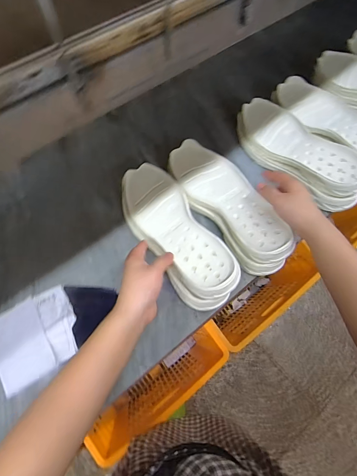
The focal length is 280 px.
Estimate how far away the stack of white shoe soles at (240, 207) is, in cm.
52.7
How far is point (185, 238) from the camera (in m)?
0.476
